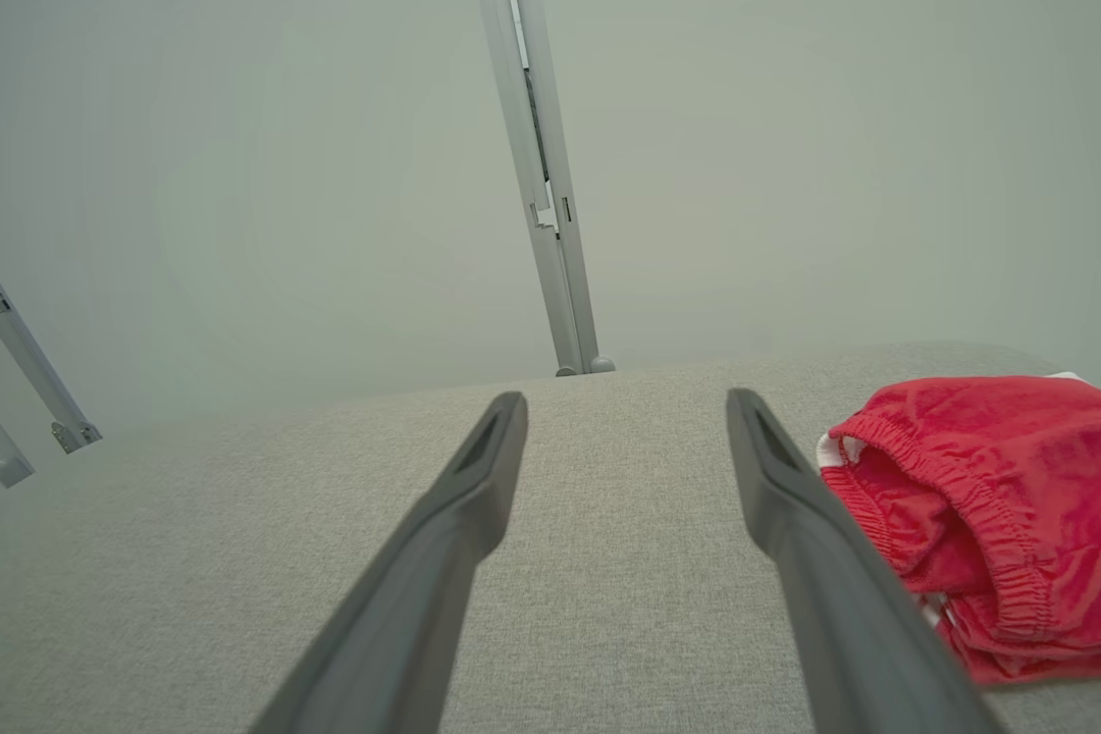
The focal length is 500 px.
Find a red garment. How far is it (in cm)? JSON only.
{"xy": [1041, 501], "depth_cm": 20.3}
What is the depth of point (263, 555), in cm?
32.6
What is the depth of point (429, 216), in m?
0.743
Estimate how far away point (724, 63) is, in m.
0.637
